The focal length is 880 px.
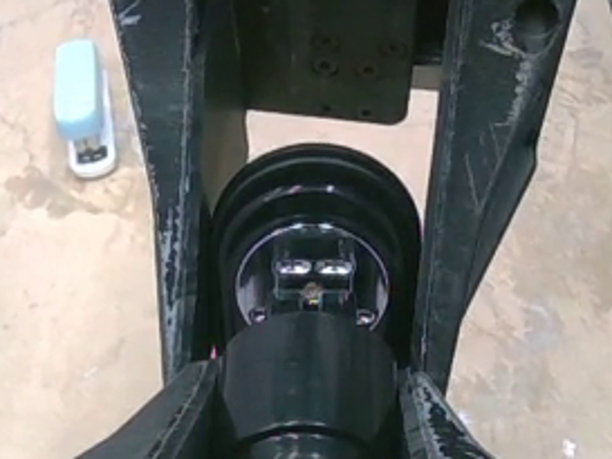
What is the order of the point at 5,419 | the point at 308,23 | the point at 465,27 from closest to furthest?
the point at 465,27 → the point at 308,23 → the point at 5,419

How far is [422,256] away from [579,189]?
40.6 centimetres

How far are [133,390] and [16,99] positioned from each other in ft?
0.892

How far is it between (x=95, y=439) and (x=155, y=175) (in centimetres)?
32.4

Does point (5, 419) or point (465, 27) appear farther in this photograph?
point (5, 419)

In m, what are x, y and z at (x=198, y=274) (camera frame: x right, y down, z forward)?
(-0.020, 0.008, 0.164)

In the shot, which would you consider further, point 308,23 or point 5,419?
point 5,419

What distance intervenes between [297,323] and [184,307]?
0.039 metres

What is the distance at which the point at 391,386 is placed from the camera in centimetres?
12.9

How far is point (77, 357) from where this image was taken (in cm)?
48.7

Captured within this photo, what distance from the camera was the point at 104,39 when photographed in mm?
679

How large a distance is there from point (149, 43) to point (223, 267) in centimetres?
4.2

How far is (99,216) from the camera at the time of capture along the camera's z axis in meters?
0.557

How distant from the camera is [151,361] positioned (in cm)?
48.1

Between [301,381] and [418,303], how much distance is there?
0.045 m

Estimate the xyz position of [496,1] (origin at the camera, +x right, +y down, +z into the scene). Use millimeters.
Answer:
(32, -38, 144)

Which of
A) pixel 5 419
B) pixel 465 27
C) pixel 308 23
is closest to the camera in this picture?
pixel 465 27

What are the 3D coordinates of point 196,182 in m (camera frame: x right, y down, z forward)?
(-0.020, -0.008, 0.161)

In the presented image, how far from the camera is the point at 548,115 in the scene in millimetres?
583

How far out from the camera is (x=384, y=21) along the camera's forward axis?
0.600 ft

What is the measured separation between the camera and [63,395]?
1.548 ft

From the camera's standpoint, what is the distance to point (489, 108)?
0.149 meters
